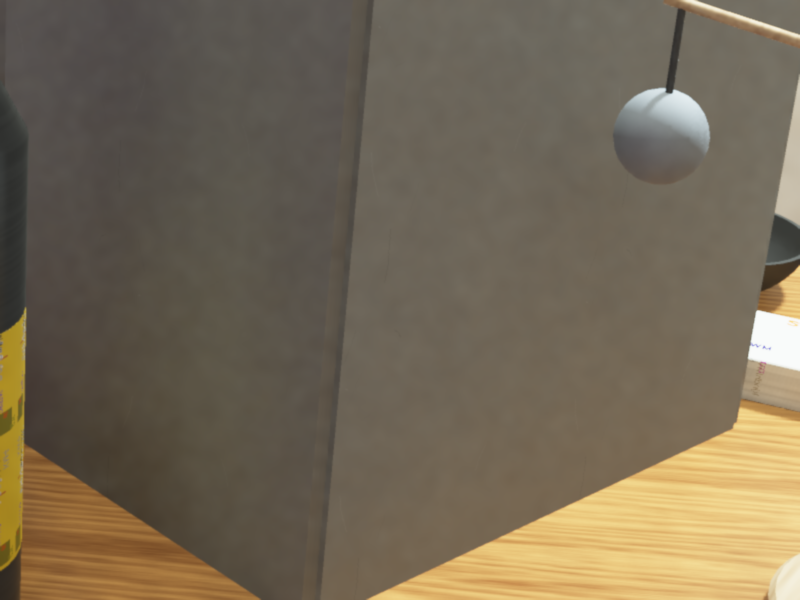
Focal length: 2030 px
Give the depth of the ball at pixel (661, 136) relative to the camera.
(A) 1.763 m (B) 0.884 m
B
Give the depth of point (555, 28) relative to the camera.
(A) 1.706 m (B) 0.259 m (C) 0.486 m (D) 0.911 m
D
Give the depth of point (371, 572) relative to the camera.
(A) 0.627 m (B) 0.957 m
B
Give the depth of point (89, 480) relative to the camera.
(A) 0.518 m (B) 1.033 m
B
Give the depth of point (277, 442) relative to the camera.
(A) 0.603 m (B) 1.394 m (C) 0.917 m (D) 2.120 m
C
